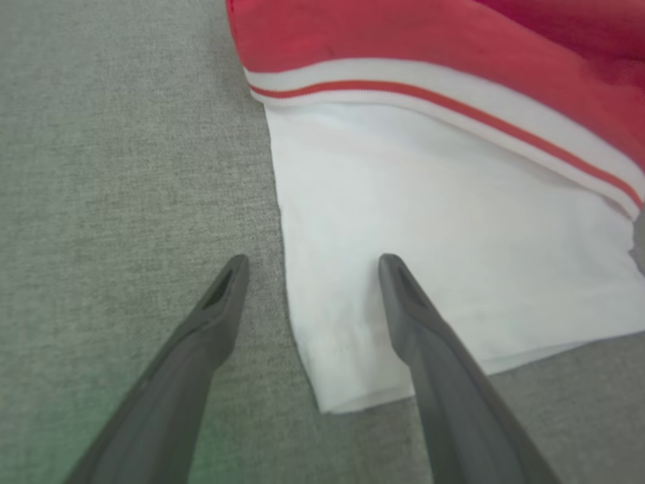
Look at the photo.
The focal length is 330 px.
How far into the scene is the spot at (543,261), counting from the camera, in cm? No need to be exact. Just the number. Answer: 12
Which of the spot at (604,261) or the spot at (191,377) is the shorter distance from the camera? Answer: spot at (191,377)
Compute the norm of the vector from the spot at (604,261) to the spot at (191,377). In cm, please. No need to be exact. Just the number. Answer: 15
